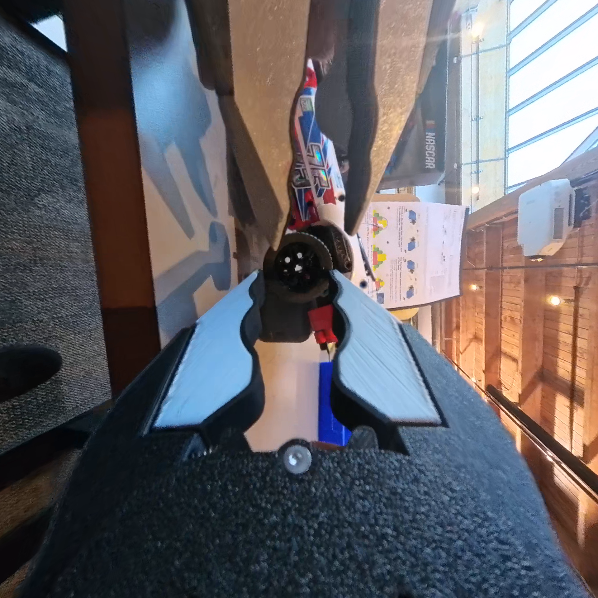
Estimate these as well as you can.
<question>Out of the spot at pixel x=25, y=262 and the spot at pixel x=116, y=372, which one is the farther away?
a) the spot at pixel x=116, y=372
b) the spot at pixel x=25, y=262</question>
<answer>b</answer>
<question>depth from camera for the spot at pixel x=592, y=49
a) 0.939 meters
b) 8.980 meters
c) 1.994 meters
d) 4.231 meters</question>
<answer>d</answer>
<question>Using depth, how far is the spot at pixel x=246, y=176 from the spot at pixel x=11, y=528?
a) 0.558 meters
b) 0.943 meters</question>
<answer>b</answer>
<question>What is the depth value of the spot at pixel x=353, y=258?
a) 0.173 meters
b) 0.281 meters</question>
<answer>a</answer>
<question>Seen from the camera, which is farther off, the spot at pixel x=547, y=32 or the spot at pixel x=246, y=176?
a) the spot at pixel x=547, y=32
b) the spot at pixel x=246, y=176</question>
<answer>a</answer>
